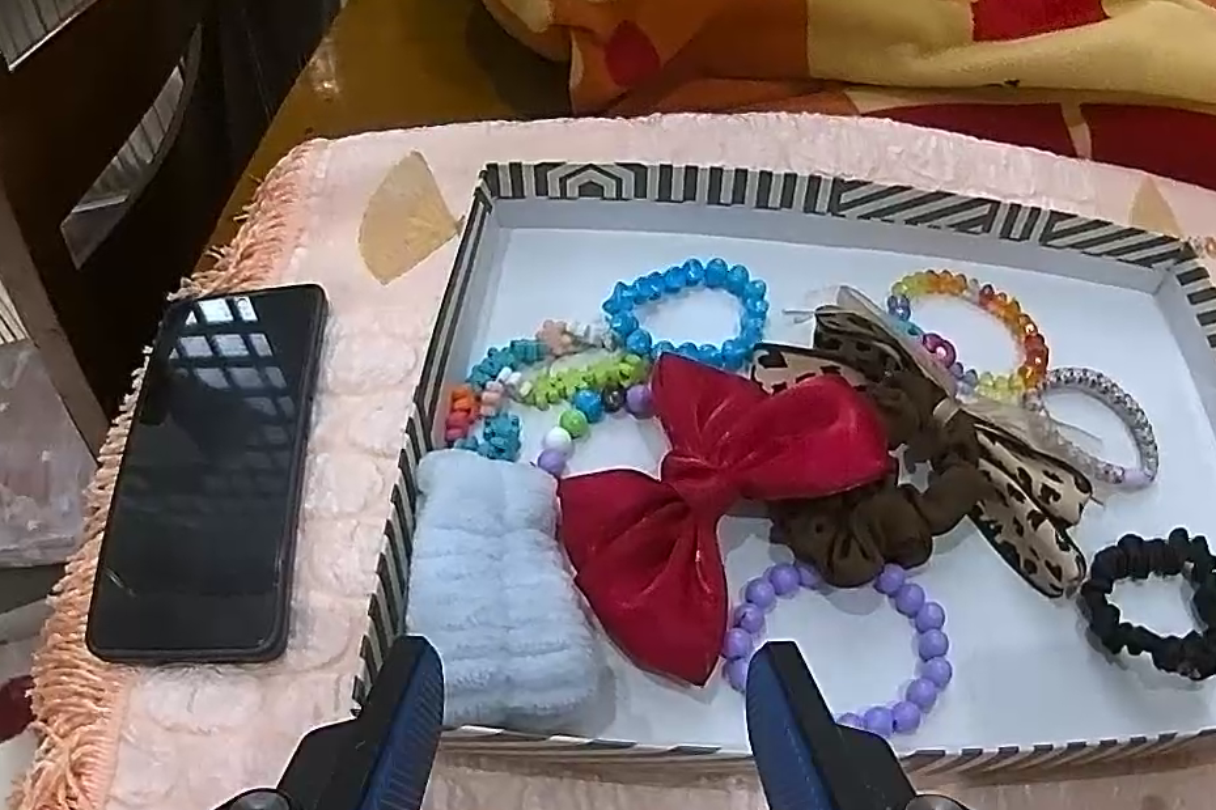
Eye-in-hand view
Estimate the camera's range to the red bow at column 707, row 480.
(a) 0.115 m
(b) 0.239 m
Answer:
(b) 0.239 m
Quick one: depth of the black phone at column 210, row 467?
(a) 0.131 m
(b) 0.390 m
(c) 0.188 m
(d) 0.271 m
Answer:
(d) 0.271 m
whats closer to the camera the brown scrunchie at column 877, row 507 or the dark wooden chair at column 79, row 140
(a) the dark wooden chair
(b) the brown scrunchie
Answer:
(b) the brown scrunchie
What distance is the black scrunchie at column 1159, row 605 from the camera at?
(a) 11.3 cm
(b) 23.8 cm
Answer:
(b) 23.8 cm
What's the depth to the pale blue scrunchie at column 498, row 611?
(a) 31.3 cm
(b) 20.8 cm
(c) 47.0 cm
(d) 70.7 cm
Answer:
(b) 20.8 cm
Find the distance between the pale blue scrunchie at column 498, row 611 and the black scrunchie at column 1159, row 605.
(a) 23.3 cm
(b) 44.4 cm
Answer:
(a) 23.3 cm
